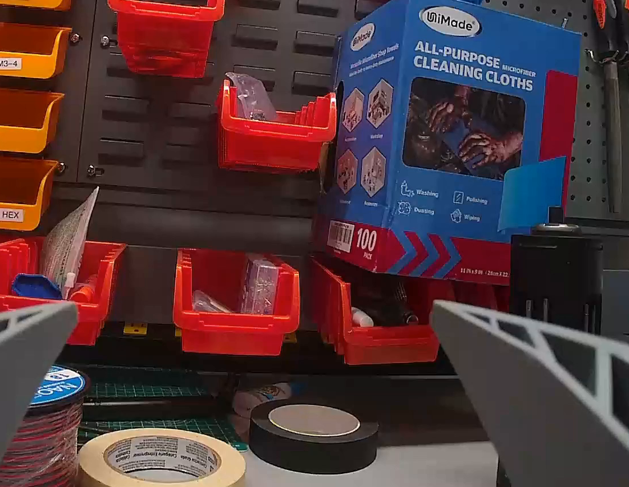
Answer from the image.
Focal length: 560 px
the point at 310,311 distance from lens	62.9 centimeters
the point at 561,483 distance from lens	8.1 centimeters
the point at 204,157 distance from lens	62.6 centimeters
